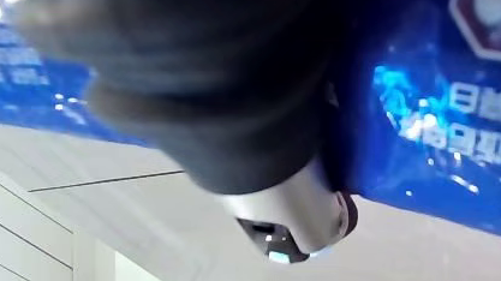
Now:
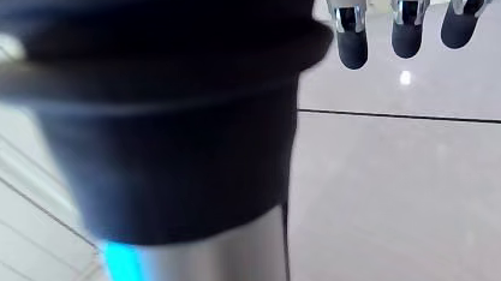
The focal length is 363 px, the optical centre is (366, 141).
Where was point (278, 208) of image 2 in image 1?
on the gripper
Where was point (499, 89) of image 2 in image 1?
hidden
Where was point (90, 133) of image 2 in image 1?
on the gripper
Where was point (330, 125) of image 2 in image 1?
hidden
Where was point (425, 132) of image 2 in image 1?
hidden
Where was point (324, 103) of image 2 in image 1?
hidden
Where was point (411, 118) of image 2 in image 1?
hidden
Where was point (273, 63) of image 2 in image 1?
on the gripper
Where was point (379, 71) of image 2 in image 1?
hidden
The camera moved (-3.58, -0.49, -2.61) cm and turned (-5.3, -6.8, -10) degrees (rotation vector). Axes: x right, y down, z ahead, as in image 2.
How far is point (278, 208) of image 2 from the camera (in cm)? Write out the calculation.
Same point in image 1: it moves with the camera, so can't triangulate
Estimated depth ~ 6.8 cm
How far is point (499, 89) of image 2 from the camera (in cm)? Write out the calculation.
Same point in image 1: hidden, so can't triangulate
Estimated depth ~ 51.7 cm
